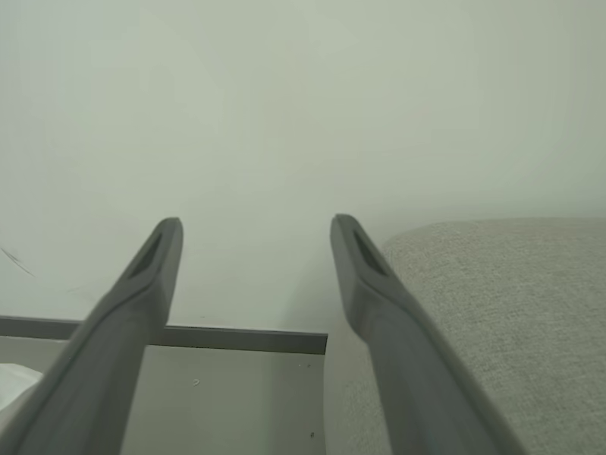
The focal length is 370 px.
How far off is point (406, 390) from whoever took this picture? Around 6.8 centimeters.
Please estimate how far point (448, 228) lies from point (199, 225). 27.8 centimeters or so.
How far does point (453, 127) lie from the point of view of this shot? It's 38.7 centimeters away.
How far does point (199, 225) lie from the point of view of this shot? 45.8 centimeters.
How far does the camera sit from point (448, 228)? Close to 32.6 centimeters.
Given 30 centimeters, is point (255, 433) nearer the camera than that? no
